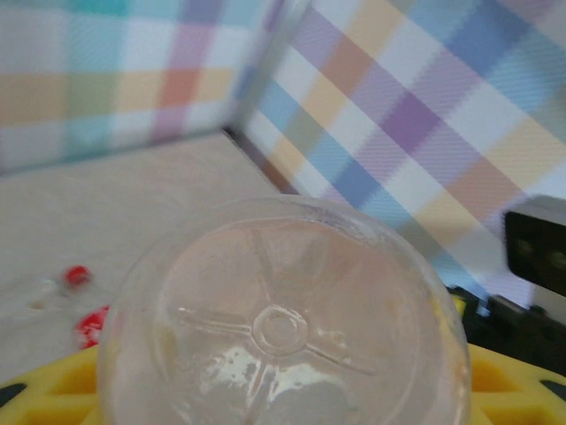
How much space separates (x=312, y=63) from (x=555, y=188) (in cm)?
50.5

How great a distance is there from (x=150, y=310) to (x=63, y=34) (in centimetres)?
54.4

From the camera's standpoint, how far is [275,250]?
7.8cm

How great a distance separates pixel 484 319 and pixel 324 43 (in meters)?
0.65

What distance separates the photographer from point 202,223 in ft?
0.27

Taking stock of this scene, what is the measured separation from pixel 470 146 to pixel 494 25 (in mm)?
189

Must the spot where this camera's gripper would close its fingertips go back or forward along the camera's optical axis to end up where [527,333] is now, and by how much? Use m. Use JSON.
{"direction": "forward", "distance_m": 0.092}

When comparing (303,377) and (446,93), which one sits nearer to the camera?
(303,377)

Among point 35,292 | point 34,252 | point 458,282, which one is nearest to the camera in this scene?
point 35,292

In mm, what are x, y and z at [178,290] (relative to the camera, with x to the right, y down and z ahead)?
(-20, 16, 70)

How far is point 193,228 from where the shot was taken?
80 millimetres

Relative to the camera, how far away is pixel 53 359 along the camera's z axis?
42.2 centimetres

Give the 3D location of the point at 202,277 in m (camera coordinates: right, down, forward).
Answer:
(-0.016, 0.013, 0.073)

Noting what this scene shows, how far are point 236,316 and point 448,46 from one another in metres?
0.66

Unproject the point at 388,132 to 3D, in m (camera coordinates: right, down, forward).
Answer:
(0.220, -0.162, 0.690)

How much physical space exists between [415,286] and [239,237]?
0.04 meters

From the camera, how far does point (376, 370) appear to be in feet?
0.20

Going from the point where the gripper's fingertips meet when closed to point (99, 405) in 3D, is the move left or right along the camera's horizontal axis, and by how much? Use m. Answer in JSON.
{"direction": "left", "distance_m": 0.029}

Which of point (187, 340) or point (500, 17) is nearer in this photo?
point (187, 340)

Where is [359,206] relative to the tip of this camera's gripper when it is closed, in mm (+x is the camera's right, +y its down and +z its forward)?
(183, -51, 690)

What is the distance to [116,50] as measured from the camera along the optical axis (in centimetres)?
53.3

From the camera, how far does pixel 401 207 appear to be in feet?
2.37

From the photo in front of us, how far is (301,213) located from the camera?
0.270ft

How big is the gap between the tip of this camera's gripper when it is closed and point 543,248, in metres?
0.15

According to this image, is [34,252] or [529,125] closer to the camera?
[34,252]

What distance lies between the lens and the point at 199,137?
83.9 centimetres

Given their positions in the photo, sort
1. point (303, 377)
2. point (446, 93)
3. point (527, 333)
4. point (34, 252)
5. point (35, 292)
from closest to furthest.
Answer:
point (303, 377) → point (527, 333) → point (35, 292) → point (34, 252) → point (446, 93)
